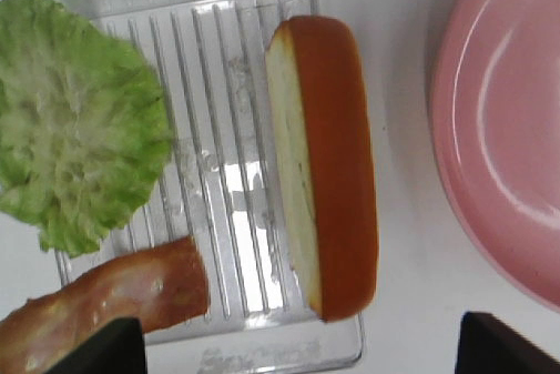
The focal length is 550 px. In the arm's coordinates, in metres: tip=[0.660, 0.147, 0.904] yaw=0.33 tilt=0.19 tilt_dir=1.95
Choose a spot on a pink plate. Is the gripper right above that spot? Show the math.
Pink plate: pixel (543, 90)
Going straight down, the gripper lands at: (297, 282)
Gap right in the image ~ 0.122 m
Gap up in the image ~ 0.067 m
Image right, in the arm's axes = (cos(yaw), sin(yaw)) = (cos(0.33), sin(0.33)) = (0.946, 0.324)
Image up, in the arm's axes = (-sin(yaw), cos(yaw)) = (-0.324, 0.946)
Move = gap right * image right + gap up * image up = 0.122 * (0.946, 0.324) + 0.067 * (-0.324, 0.946) = (0.094, 0.103) m
New position = tip + move = (0.660, 0.147) + (0.094, 0.103) = (0.754, 0.250) m
Length of the move = sqrt(0.094**2 + 0.103**2) = 0.139 m
Lined up (within 0.02 m)? 0.139 >= 0.02, so no
